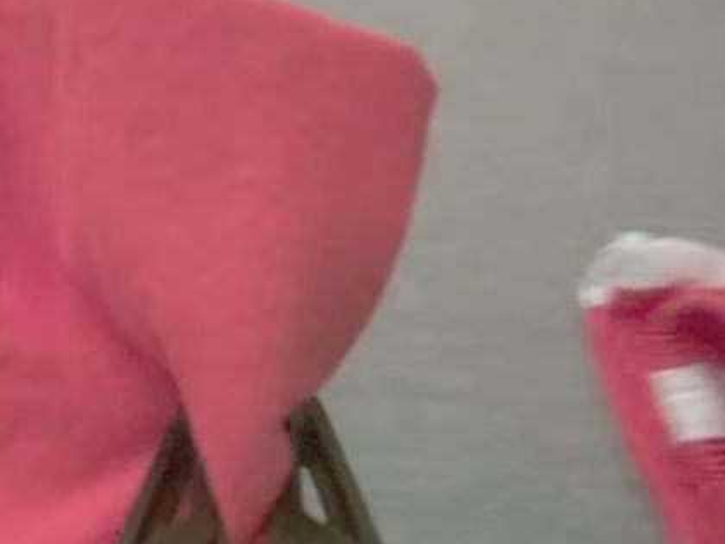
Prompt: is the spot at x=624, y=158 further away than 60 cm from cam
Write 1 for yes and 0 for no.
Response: 0

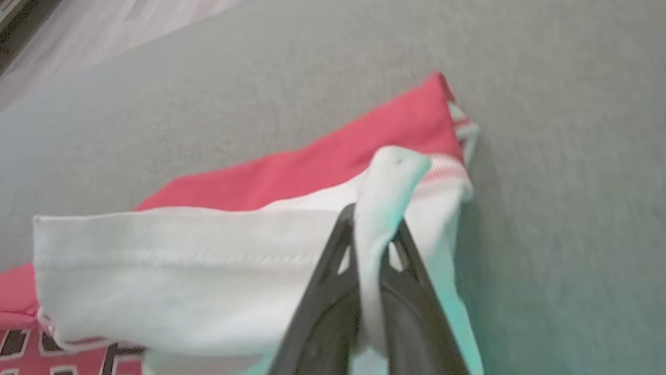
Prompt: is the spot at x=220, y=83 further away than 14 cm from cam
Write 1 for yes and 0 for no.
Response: 1

